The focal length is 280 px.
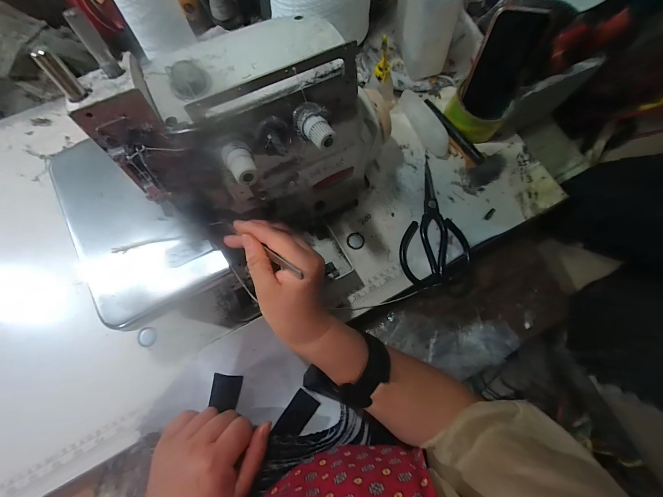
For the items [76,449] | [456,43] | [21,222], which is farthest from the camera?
[456,43]

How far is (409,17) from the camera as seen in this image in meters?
0.415

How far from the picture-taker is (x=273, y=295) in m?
0.267

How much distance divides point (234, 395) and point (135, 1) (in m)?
0.481

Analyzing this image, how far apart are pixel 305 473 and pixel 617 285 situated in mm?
562

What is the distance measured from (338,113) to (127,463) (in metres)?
0.488

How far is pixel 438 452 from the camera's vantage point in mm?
265

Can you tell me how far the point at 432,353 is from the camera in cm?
41.8

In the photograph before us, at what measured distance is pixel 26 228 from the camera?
0.410 m

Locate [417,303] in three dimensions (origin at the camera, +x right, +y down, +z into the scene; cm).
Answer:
(13.2, 8.3, 43.5)

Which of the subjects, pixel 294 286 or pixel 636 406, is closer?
pixel 294 286

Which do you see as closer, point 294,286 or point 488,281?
point 294,286

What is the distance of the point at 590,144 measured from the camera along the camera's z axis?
1.786 feet

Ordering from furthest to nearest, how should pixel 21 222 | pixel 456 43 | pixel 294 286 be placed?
pixel 456 43 → pixel 21 222 → pixel 294 286

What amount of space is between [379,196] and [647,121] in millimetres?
576

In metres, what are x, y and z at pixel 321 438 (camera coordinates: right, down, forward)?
(-0.011, 0.213, 0.319)

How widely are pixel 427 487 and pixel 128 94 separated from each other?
1.165ft

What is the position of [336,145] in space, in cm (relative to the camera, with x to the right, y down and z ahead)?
(0.6, -10.6, 29.5)

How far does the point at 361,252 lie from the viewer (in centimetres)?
41.0

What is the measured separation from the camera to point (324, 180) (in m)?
0.336

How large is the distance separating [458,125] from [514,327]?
1.062ft

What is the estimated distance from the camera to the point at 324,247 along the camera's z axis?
38.3cm

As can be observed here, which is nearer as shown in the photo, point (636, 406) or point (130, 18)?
point (130, 18)
